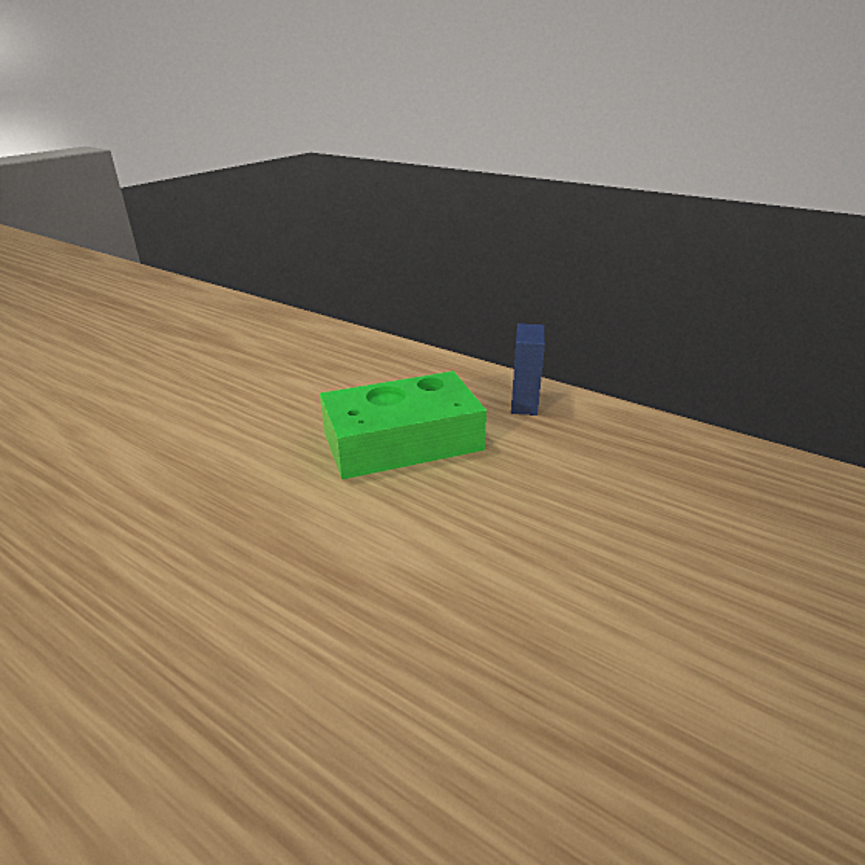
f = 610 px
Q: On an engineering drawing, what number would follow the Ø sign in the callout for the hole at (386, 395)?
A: 3.3 centimeters
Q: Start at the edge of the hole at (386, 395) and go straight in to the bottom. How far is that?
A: 0.7 centimeters
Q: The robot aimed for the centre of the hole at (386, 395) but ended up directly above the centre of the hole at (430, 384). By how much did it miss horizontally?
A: 4.1 centimeters
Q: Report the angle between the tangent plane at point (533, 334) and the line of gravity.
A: 90°
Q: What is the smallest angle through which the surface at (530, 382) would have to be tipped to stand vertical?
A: 0°
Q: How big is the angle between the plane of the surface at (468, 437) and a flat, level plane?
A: 90°
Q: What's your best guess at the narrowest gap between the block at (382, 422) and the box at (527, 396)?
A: 4.4 centimeters
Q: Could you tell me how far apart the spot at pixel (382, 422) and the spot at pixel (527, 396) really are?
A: 14.2 centimeters
